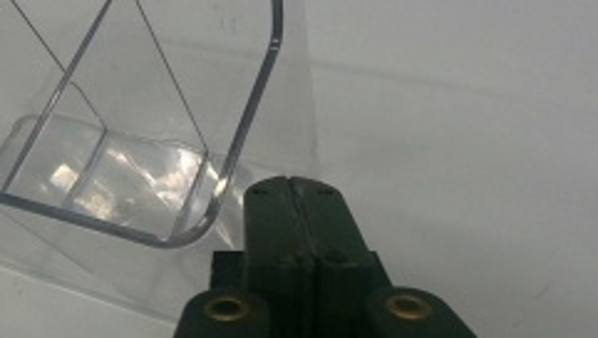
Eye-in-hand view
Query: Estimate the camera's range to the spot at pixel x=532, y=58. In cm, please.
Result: About 19.8 centimeters.
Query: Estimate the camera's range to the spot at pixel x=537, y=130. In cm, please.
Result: About 18.4 centimeters.
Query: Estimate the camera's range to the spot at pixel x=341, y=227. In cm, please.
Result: About 9.0 centimeters.
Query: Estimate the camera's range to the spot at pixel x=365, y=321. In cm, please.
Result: About 7.2 centimeters.
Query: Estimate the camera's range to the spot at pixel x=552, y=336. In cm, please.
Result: About 15.3 centimeters.
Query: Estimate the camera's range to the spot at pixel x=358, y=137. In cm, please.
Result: About 19.0 centimeters.
